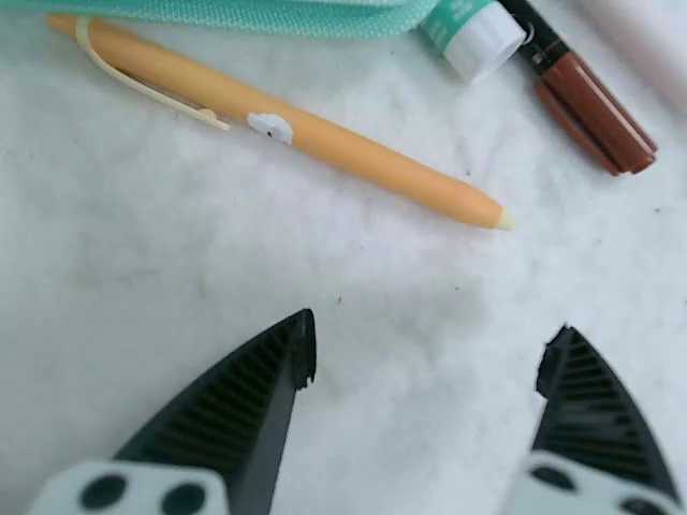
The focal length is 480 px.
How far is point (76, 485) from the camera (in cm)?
7.0
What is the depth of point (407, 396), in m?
0.14
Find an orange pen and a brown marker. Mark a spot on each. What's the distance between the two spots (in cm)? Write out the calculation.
Orange pen: pixel (290, 135), depth ≈ 13.8 cm
Brown marker: pixel (590, 106), depth ≈ 14.0 cm
Offset in the image plane ≈ 8.7 cm
Depth offset = 14.0 - 13.8 = 0.2 cm
Distance = sqrt(offset in the image plane^2 + depth offset^2) = sqrt(8.7^2 + 0.2^2) = 8.7 cm
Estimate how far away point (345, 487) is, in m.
0.13
